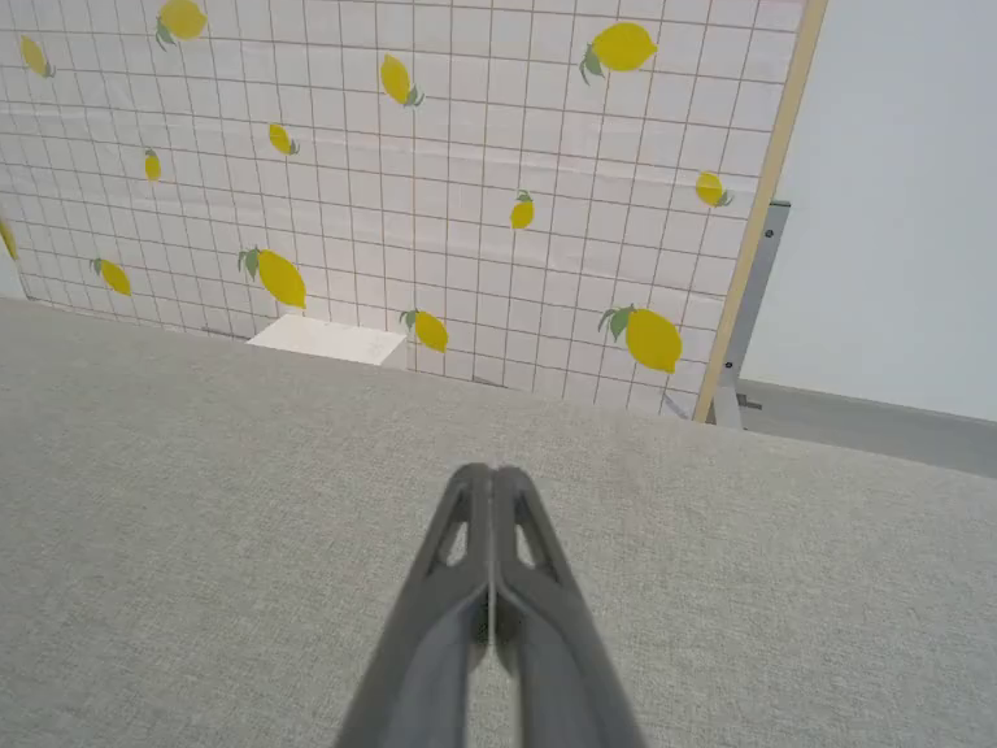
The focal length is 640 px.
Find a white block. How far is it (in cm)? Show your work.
Pixel: (314, 330)
Edge pixels: (266, 328), (405, 352)
Span in the image = √((405 − 266)² + (352 − 328)²) = 141 px
True span ≈ 23.1 cm
Distance from the camera = focal length × true span / span in the image = 640 × 23.1 / 141 = 104.9 cm
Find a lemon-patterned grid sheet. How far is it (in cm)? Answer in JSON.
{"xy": [442, 157], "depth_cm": 86.0}
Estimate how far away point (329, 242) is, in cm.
97.5
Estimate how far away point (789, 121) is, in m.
0.718
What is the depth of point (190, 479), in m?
0.342
